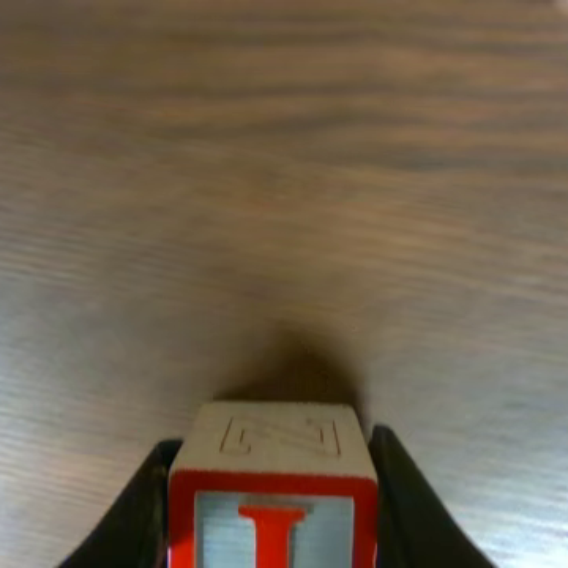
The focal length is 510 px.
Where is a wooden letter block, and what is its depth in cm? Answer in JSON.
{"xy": [272, 475], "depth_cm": 7.6}
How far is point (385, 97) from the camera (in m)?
0.094
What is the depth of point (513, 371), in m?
0.099
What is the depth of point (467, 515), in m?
0.104
